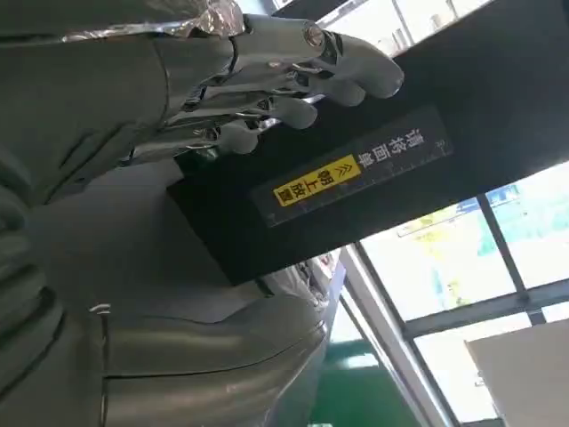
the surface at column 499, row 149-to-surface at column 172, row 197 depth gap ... 5.5 inches.
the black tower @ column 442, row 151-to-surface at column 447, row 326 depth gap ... 78.4 inches.
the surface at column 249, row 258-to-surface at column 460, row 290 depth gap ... 72.2 inches.
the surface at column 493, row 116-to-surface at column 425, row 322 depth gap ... 82.5 inches.
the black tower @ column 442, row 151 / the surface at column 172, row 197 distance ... 12.2 inches.
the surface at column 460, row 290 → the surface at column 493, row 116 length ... 88.4 inches.
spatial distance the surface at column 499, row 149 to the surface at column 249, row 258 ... 11.5 inches.
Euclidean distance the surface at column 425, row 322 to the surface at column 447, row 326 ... 5.4 inches.
